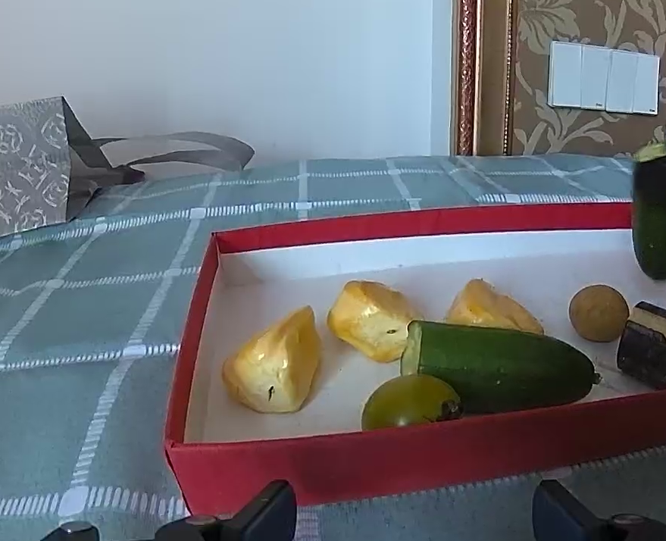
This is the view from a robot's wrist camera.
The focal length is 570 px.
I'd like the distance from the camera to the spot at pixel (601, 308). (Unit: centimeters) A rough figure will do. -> 25 centimeters
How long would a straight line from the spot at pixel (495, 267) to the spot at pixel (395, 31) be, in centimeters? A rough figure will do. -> 53 centimeters
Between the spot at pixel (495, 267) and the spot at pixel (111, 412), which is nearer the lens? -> the spot at pixel (111, 412)
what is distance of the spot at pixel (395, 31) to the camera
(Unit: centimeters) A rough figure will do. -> 74 centimeters
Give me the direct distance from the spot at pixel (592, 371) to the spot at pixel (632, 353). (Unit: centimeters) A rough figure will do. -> 4 centimeters
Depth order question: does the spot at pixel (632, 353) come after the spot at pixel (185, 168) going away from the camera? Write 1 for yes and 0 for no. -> 0
